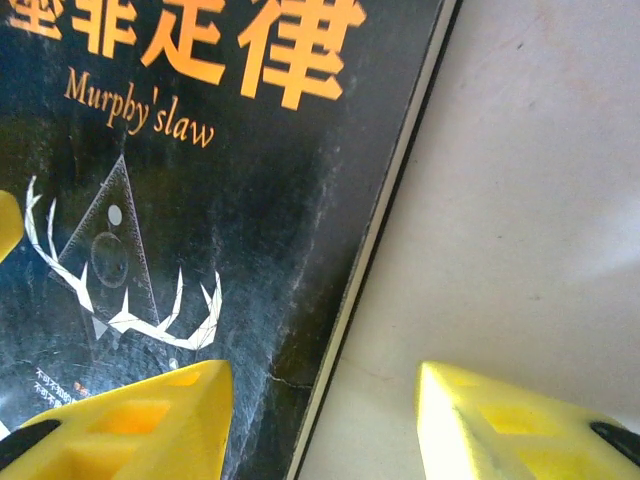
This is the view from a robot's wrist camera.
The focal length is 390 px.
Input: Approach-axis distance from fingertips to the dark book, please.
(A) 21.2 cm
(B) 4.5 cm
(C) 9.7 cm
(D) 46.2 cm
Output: (B) 4.5 cm
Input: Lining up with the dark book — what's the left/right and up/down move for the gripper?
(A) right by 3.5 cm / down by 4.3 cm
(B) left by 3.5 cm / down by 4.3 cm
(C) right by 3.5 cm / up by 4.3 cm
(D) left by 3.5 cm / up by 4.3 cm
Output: (D) left by 3.5 cm / up by 4.3 cm
